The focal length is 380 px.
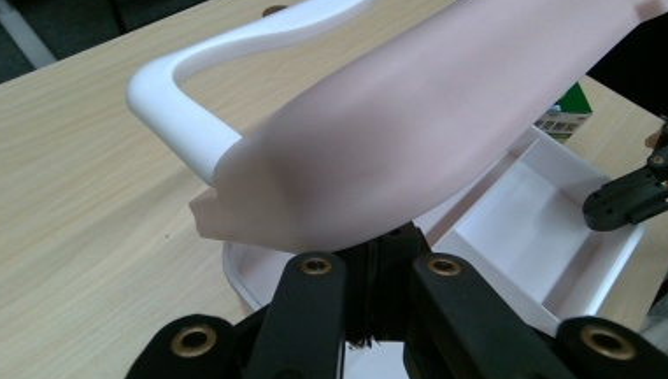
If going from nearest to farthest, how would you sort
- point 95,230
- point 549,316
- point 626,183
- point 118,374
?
1. point 549,316
2. point 626,183
3. point 118,374
4. point 95,230

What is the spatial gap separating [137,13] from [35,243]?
1.422 metres

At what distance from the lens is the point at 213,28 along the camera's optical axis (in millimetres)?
475

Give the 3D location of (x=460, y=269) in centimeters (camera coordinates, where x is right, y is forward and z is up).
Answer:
(2.4, 7.4, -1.5)

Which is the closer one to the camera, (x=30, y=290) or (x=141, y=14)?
(x=30, y=290)

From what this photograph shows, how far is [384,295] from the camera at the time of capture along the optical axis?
0.273 ft

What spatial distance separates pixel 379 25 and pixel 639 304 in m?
0.430

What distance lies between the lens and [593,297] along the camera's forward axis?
0.204 metres

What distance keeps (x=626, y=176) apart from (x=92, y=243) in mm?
390

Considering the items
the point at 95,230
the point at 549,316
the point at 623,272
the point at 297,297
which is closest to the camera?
the point at 297,297

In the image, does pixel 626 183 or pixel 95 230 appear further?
pixel 95 230

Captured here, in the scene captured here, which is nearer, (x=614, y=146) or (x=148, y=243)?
(x=148, y=243)

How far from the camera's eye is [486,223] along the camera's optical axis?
0.810 ft

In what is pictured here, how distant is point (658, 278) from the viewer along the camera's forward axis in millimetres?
367

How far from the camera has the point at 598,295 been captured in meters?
0.203

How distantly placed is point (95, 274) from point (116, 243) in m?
0.029

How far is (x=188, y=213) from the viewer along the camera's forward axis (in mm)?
338

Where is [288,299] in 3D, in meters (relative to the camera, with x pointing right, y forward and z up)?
(-0.008, 0.065, -0.019)

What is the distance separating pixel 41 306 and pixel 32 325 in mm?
14

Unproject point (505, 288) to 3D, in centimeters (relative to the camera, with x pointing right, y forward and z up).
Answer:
(9.3, 20.8, -5.4)

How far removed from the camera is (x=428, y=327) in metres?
0.067

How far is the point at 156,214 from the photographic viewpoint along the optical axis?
13.09 inches

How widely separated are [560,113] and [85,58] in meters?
0.526
